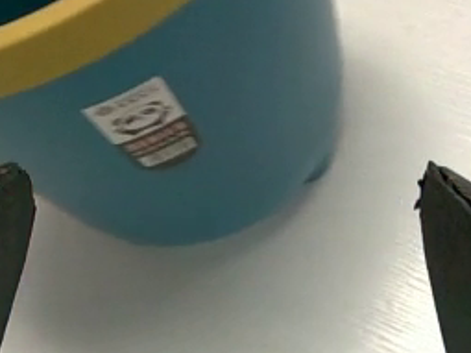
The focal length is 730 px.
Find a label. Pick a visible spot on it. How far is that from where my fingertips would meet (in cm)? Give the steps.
Where the fingertips would meet: pixel (224, 184), depth ≈ 14.9 cm
Label: pixel (141, 121), depth ≈ 28.0 cm
Forward = object depth − fingertip depth = 28.0 − 14.9 = 13.1 cm
Right of the fingertips ≈ -3.8 cm
Down from the fingertips ≈ -1.0 cm
Straight-line distance = √(forward² + right² + down²) = √(13.1² + (-3.8)² + (-1.0)²) = 13.7 cm
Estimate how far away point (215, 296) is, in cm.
44.0
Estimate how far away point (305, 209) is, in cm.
45.3
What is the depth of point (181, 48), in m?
0.26
